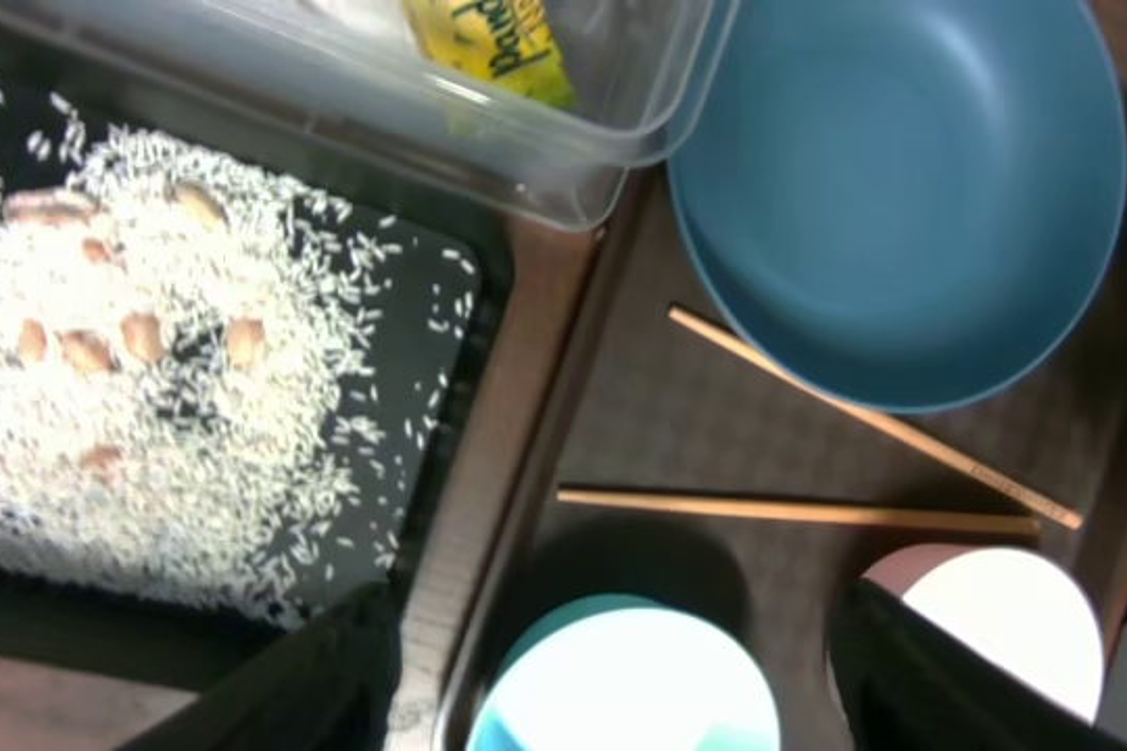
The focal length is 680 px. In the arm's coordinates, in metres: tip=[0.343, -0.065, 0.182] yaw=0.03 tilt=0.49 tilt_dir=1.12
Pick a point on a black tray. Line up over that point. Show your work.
Black tray: pixel (67, 626)
Spot straight below the gripper: (495, 444)
Gap right in the picture ~ -0.154 m
Gap up in the picture ~ -0.064 m
Picture right, in the arm's axes = (cos(yaw), sin(yaw)) = (cos(0.03), sin(0.03)) = (1.000, 0.030)
Picture up, in the arm's axes = (-sin(yaw), cos(yaw)) = (-0.030, 1.000)
Move = gap right * picture right + gap up * picture up = -0.154 * (1.000, 0.030) + (-0.064) * (-0.030, 1.000) = (-0.152, -0.069) m
Target = tip + move = (0.343, -0.065) + (-0.152, -0.069) = (0.191, -0.134) m
Length of the move = sqrt((-0.152)**2 + (-0.069)**2) = 0.167 m
Lined up before the move (within 0.02 m)? 0.167 >= 0.02, so no
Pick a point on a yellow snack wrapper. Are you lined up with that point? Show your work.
Yellow snack wrapper: pixel (485, 38)
Spot straight below the gripper: (495, 444)
Gap right in the picture ~ -0.009 m
Gap up in the picture ~ 0.149 m
Picture right, in the arm's axes = (cos(yaw), sin(yaw)) = (cos(0.03), sin(0.03)) = (1.000, 0.030)
Picture up, in the arm's axes = (-sin(yaw), cos(yaw)) = (-0.030, 1.000)
Move = gap right * picture right + gap up * picture up = -0.009 * (1.000, 0.030) + 0.149 * (-0.030, 1.000) = (-0.013, 0.149) m
Target = tip + move = (0.343, -0.065) + (-0.013, 0.149) = (0.330, 0.084) m
Length of the move = sqrt((-0.013)**2 + 0.149**2) = 0.150 m
Lined up (within 0.02 m)? 0.150 >= 0.02, so no
